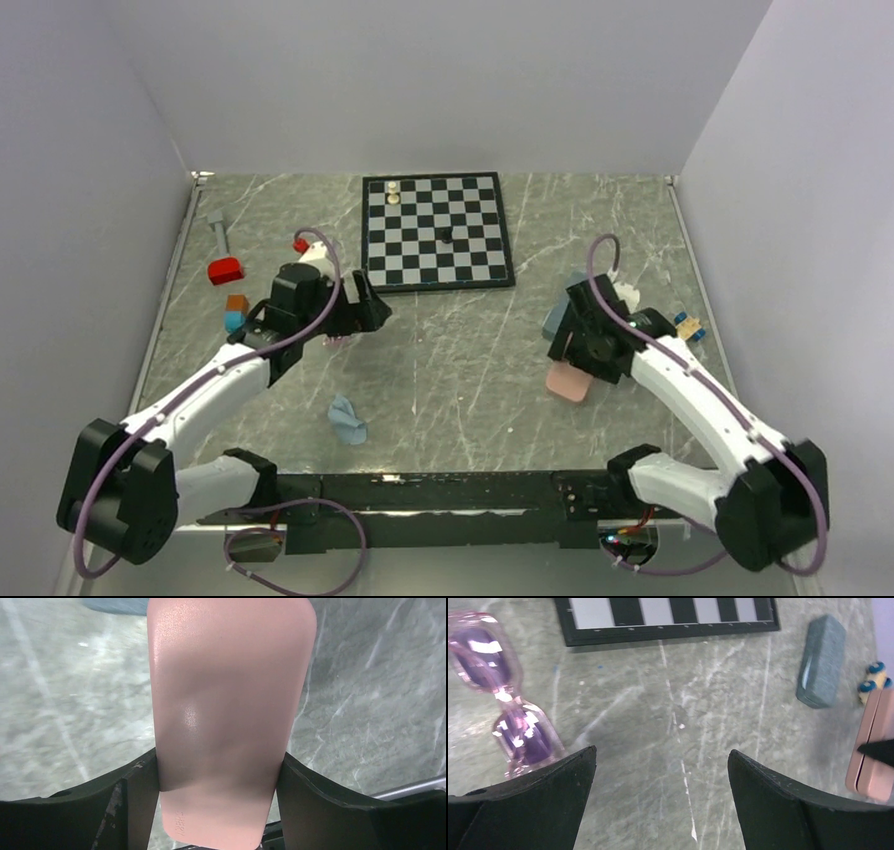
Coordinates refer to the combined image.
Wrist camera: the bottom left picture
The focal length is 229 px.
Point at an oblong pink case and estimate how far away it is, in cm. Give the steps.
Position in the image: (226, 692)
Edges: (154, 723), (292, 723)
Span in the image = 292 - 154 = 138 px
Actual span ~ 6.6 cm
Depth = focal length * actual span / span in the image = 229 * 6.6 / 138 = 11.0 cm
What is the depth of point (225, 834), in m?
0.146
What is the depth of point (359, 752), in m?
0.216
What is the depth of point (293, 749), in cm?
21.7
